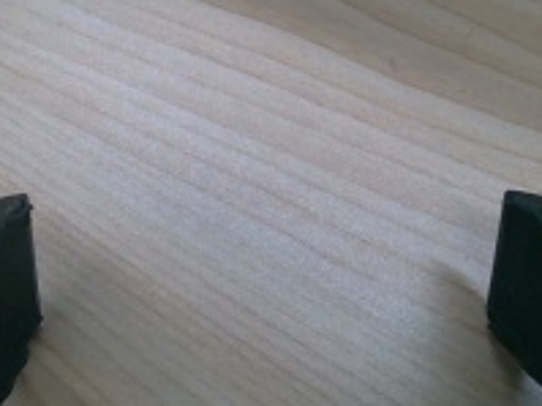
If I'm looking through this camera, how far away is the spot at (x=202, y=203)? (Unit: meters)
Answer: ~0.113 metres
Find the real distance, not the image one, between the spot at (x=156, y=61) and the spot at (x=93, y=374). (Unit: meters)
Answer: ~0.068 metres
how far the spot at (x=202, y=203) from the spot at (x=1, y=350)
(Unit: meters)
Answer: ~0.049 metres
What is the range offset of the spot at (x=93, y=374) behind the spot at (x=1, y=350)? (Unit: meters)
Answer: ~0.023 metres
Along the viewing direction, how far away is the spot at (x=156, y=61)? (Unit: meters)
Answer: ~0.128 metres
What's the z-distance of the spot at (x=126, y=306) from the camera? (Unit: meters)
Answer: ~0.102 metres
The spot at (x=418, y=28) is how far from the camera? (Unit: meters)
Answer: ~0.139 metres
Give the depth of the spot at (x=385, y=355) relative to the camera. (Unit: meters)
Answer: ~0.103 metres
